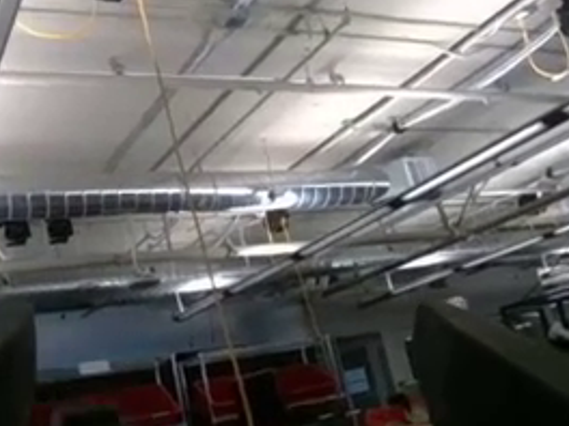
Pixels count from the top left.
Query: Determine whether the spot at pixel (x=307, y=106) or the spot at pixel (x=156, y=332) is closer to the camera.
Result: the spot at pixel (x=307, y=106)
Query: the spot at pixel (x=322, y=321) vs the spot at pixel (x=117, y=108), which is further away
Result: the spot at pixel (x=322, y=321)
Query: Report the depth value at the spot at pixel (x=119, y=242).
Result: 448 centimetres
